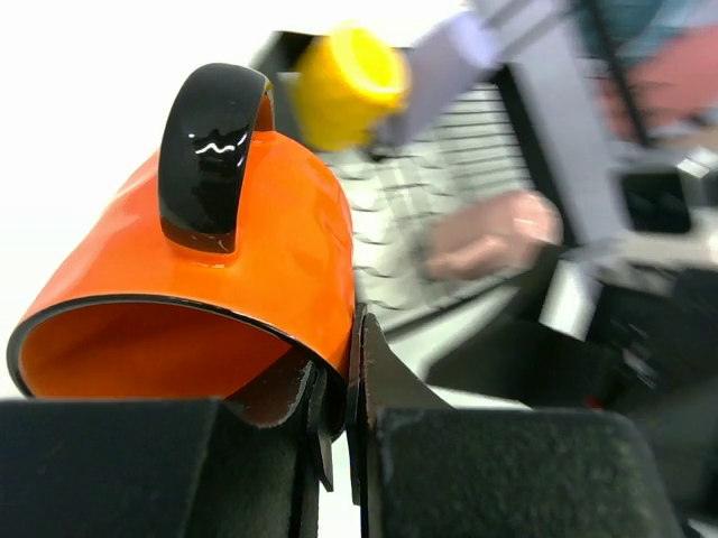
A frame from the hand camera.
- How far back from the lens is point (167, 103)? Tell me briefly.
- Estimated at 374 millimetres.
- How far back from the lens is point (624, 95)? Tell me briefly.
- Estimated at 418 millimetres.
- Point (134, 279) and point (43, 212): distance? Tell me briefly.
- They're about 282 millimetres apart.
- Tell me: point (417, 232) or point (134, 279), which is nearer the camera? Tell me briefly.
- I'd say point (134, 279).
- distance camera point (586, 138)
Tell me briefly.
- It's 700 millimetres away.
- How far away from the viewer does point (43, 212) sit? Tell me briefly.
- 301 millimetres, roughly.
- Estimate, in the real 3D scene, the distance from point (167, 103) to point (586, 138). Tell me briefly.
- Roughly 623 millimetres in a straight line.
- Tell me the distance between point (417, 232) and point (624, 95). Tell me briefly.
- Looks like 242 millimetres.
